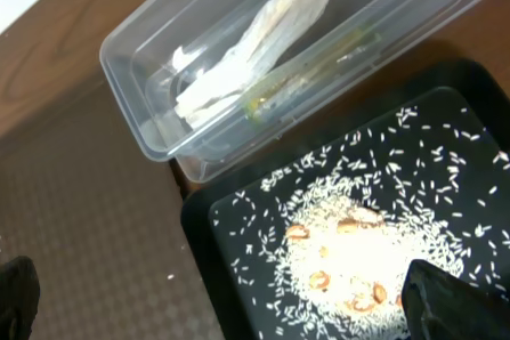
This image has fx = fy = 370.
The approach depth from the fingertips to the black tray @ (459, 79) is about 216 mm.
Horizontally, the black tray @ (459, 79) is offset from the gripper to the right.
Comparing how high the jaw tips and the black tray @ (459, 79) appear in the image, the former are lower.
